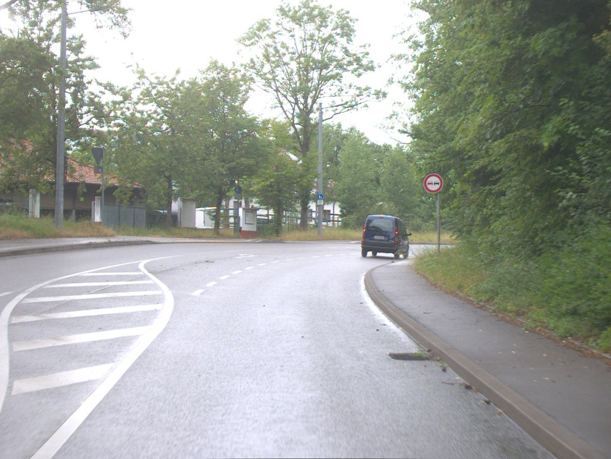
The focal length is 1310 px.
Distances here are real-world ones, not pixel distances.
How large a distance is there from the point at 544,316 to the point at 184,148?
4727cm

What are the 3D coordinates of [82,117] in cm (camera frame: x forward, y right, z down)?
(5090, -868, -432)

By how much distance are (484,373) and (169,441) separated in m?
4.05

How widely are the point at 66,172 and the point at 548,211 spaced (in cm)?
3600

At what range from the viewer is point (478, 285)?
2117 cm

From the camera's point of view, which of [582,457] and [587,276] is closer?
[582,457]

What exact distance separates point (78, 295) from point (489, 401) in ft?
38.7

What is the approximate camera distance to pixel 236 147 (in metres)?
70.8

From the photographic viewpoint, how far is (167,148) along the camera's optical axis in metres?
62.5

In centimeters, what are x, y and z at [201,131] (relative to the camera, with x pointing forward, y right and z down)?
(6435, -514, -477)

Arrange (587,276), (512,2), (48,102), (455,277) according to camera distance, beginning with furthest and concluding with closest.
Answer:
(48,102) > (455,277) > (512,2) > (587,276)

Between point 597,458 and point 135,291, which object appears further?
point 135,291

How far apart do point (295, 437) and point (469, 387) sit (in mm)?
3052

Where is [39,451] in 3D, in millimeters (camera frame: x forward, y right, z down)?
(8160, -1656, 1370)

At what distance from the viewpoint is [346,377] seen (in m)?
12.2

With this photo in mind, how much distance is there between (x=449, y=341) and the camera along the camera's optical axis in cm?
1476

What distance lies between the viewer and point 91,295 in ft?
69.8

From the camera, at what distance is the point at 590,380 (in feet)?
36.6

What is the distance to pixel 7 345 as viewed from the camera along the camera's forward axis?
13757mm

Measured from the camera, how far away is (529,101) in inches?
774

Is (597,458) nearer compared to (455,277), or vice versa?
(597,458)

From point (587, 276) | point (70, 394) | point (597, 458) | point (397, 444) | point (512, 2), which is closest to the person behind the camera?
point (597, 458)

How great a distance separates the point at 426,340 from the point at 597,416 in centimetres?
651
